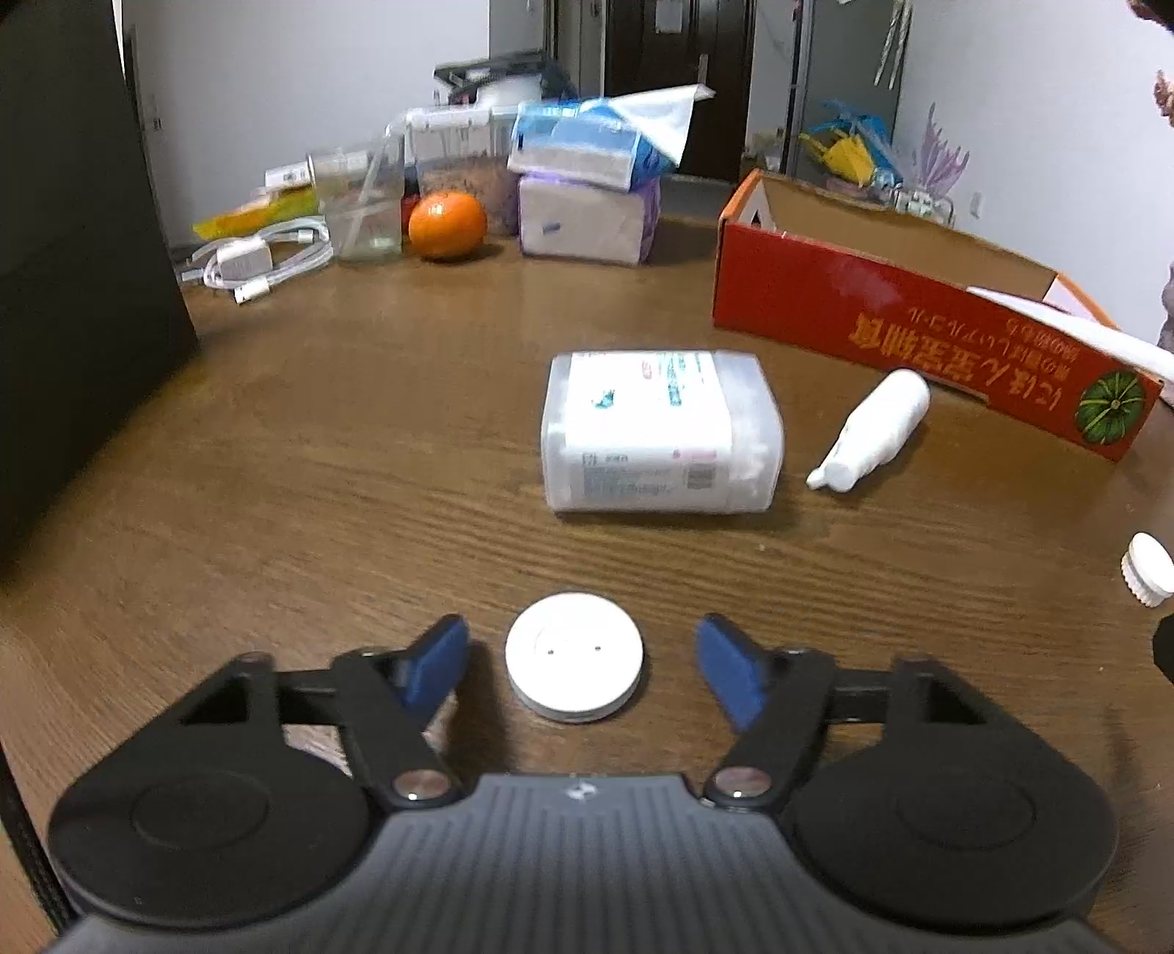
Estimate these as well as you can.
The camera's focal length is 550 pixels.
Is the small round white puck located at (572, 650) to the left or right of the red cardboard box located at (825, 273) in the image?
left
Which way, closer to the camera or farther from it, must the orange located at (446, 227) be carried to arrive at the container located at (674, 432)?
closer
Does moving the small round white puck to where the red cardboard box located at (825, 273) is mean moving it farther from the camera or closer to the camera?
farther
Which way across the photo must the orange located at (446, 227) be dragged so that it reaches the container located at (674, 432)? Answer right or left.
right
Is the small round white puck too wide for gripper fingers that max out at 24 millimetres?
yep
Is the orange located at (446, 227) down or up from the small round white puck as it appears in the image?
up
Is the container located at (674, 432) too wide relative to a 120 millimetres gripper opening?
nope
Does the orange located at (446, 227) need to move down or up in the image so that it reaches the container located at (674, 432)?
down
